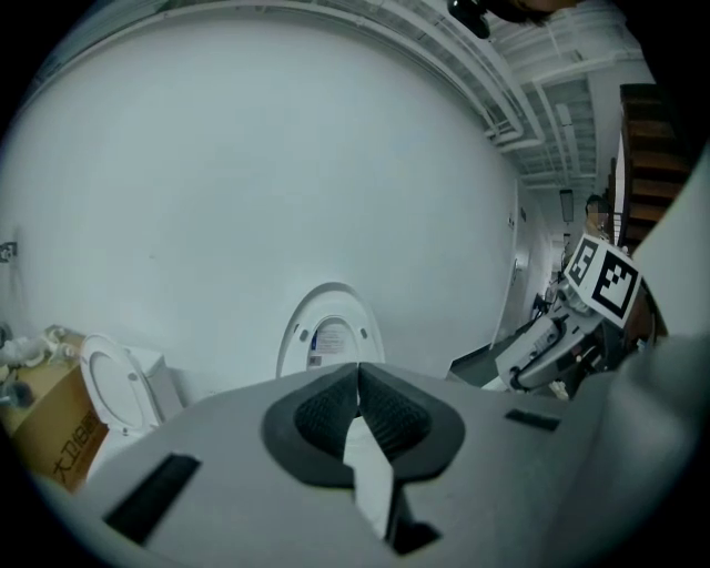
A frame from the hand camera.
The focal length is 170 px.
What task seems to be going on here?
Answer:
A gripper holding a thin white piece is being used near a toilet, but the exact task isn't clear.
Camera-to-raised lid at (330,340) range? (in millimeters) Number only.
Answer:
612
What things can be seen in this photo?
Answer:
There are toilets with raised lids, a cardboard box with items on it, a gripper, a device with black-and-white square markers, a white wall, and ceiling pipes.
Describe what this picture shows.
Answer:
A wide fisheye view looks past a gray gripper with black jaws toward toilets by a plain white wall, with a cardboard box on the left and another device bearing square markers on the right.
